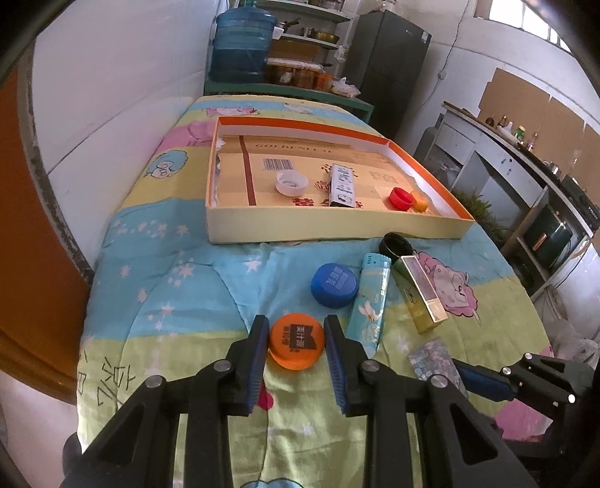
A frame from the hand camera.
**Quick one: depth of pixel <209, 104>?
A. 449 mm B. 943 mm**
A

**ok so pixel <463, 308> and pixel <140, 304>, which one is further away from the camera in this shot
A. pixel <463, 308> B. pixel <140, 304>**
A

**what's the gap in depth from pixel <186, 350> to pixel <359, 98>
A. 1513 mm B. 2140 mm C. 3028 mm**
A

**closer one? pixel <395, 79> / pixel <278, 312>
A. pixel <278, 312> B. pixel <395, 79>**
A

**Could you work out the distance between pixel <278, 312> and pixel <359, 98>?
A. 1027 mm B. 2181 mm C. 704 mm D. 1496 mm**
B

**Straight-line distance, pixel <186, 350> to pixel <140, 304>?
A. 67 mm B. 29 mm C. 44 mm**
C

